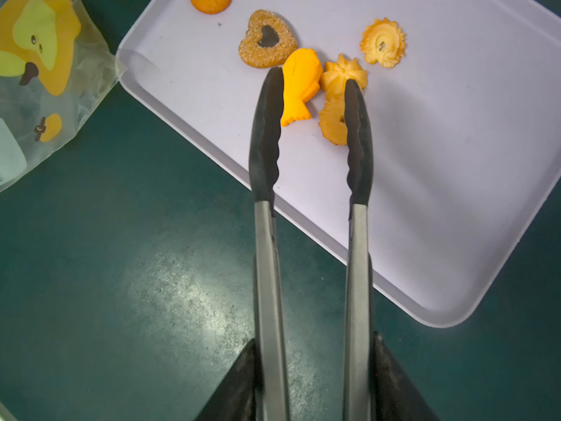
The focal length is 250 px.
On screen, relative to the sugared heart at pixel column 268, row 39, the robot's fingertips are lower.
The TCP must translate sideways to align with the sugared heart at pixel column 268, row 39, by 1.7 inches to the left.
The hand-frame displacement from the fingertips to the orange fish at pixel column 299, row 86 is 0.5 inches to the left, 3.3 inches up and 6.9 inches forward.
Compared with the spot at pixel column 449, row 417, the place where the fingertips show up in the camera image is higher.
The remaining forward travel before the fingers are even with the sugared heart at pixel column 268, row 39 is 8.3 inches.
